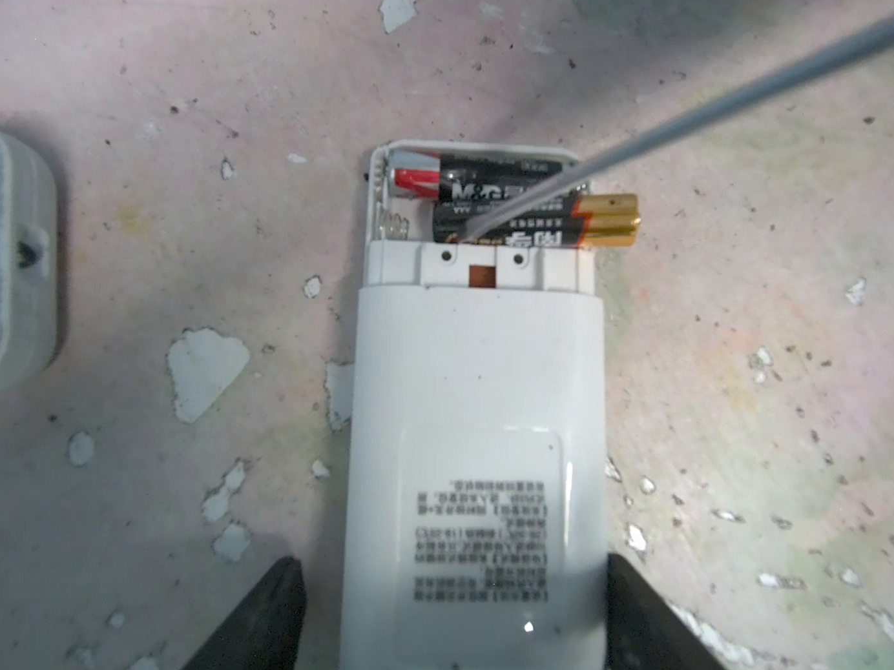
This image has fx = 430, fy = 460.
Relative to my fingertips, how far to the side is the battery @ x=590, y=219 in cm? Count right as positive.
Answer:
+3.1
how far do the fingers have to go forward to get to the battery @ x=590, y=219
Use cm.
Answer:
2.8
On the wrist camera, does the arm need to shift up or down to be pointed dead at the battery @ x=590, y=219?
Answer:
up
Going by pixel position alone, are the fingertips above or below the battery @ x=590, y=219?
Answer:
below
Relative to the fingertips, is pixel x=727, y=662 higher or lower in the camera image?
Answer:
lower
